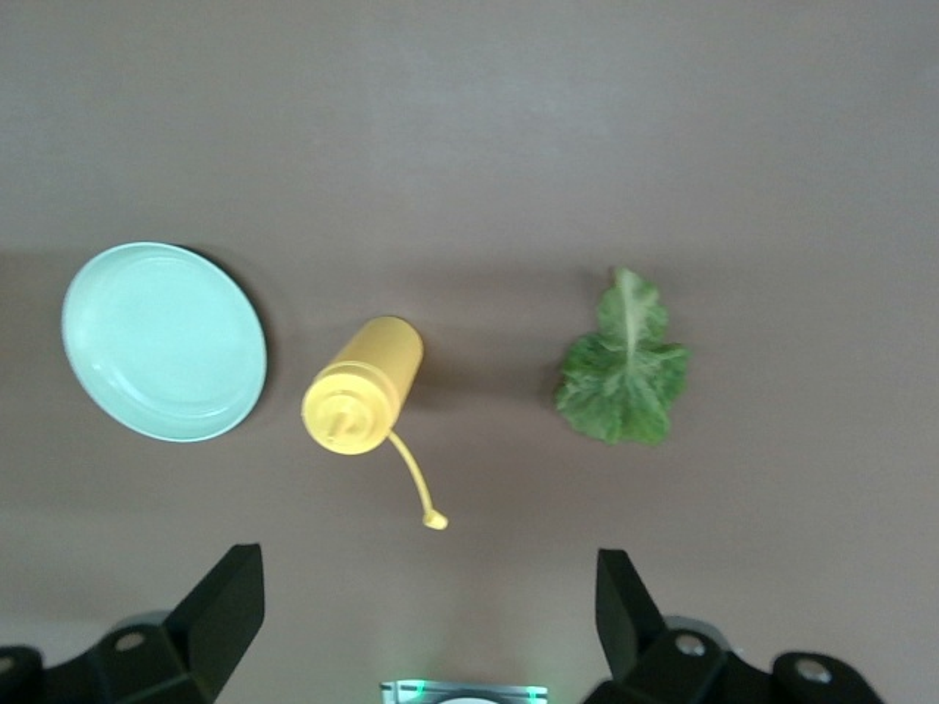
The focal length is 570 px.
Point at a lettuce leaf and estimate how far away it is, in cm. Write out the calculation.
Location: (624, 365)
Edge pixels: (599, 440), (654, 286)
Size in the image = sqrt((654 - 599)^2 + (440 - 286)^2) = 164 px
Real size: about 15.6 cm
Distance = focal length * real size / size in the image = 570 * 15.6 / 164 = 54.2 cm
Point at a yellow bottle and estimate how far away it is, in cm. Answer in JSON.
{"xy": [363, 387], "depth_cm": 38.6}
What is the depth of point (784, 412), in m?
0.536
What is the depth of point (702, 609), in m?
0.610
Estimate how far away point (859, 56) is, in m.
0.442
